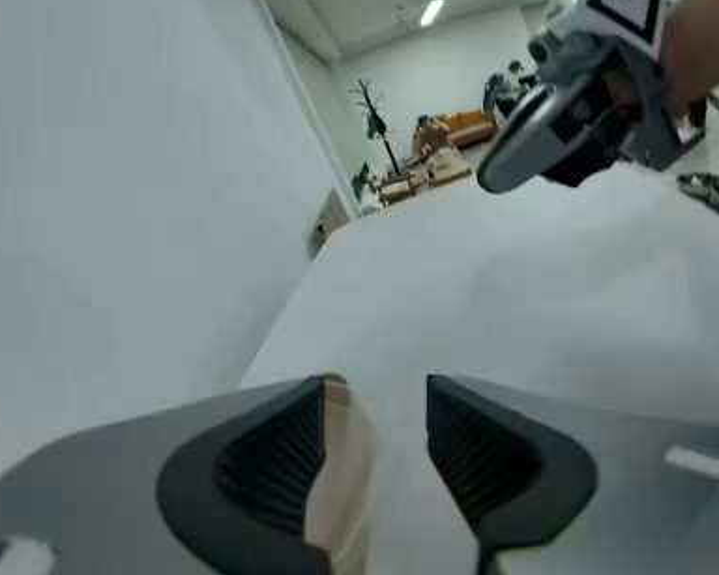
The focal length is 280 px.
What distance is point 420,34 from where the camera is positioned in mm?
3600

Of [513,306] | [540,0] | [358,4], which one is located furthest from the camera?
[540,0]

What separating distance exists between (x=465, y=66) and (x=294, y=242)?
5.21 m

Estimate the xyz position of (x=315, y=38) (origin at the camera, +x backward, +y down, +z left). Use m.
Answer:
(-2.936, -3.342, 0.683)

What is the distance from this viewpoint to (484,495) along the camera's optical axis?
0.236ft

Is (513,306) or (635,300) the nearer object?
(635,300)

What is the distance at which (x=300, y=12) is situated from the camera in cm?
206.6

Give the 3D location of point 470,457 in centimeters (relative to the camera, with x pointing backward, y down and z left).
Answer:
(-7.8, 5.3, -3.3)

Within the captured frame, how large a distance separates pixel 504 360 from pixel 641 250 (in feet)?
0.62

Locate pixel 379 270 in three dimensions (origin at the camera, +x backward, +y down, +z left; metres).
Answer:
(-0.454, -0.027, -0.031)

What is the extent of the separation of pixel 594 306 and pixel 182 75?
85.8 cm

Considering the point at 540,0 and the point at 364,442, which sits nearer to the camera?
the point at 364,442

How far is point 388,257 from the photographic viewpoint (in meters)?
0.48

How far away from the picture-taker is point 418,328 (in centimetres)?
30.3

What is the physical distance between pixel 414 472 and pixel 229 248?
0.52 meters

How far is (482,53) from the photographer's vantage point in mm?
3684

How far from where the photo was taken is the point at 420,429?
0.678 ft

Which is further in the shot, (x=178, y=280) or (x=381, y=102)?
(x=381, y=102)

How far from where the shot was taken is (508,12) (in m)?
3.23

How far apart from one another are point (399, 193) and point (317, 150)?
81.4 cm

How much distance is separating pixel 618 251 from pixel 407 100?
5.15 metres

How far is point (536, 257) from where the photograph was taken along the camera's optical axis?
0.953ft

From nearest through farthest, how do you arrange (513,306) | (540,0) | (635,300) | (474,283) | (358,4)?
(635,300) → (513,306) → (474,283) → (358,4) → (540,0)
